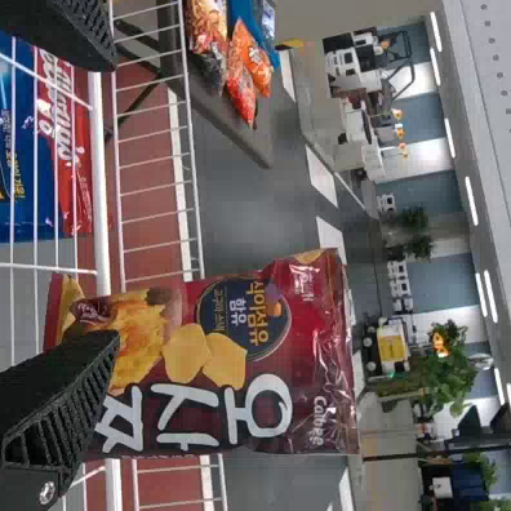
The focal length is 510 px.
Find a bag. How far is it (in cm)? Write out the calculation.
Pixel: (232, 361)
Edge pixels: (193, 281), (204, 452)
Size in the image = √((204 - 193)² + (452 - 281)²) = 171 px
Physical size ≈ 12.3 cm
Distance from the camera = focal length × physical size / size in the image = 510 × 12.3 / 171 = 36.7 cm
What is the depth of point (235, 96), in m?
1.463
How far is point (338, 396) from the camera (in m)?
0.383
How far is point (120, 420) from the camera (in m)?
0.352
